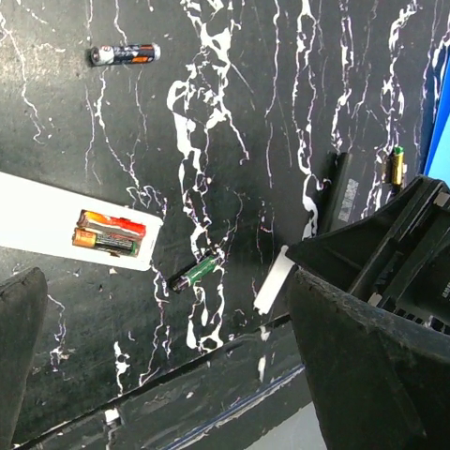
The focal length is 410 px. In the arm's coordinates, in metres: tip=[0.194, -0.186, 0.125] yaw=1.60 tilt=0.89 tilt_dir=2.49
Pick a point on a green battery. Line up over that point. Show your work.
Green battery: pixel (211, 262)
Where the gripper would land: (63, 230)
Gap right in the picture ≈ 0.123 m
Gap up in the picture ≈ -0.044 m
Picture right, in the arm's axes = (cos(yaw), sin(yaw)) = (cos(1.60), sin(1.60)) = (-0.029, 1.000)
Picture up, in the arm's axes = (-sin(yaw), cos(yaw)) = (-1.000, -0.029)
Move = gap right × picture right + gap up × picture up = 0.123 × (-0.029, 1.000) + (-0.044) × (-1.000, -0.029) = (0.040, 0.124) m
Goal = tip + move = (0.194, -0.186) + (0.040, 0.124) = (0.234, -0.062) m
Length of the move = √(0.040² + 0.124²) = 0.130 m
Already lined up (within 0.02 m)? 0.130 ≥ 0.02, so no
